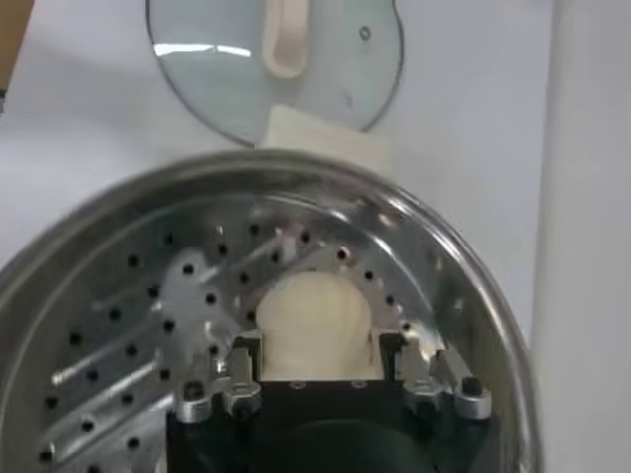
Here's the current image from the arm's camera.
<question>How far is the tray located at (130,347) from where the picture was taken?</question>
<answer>242 millimetres</answer>
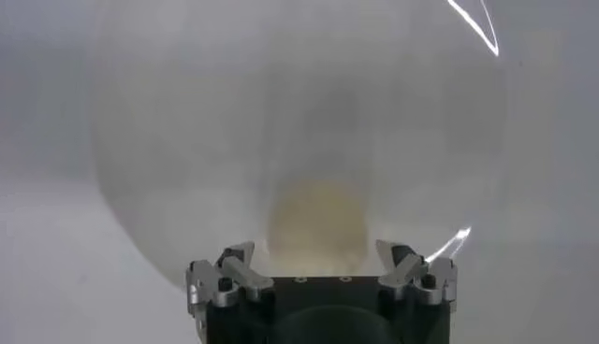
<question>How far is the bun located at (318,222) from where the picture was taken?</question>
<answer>249 millimetres</answer>
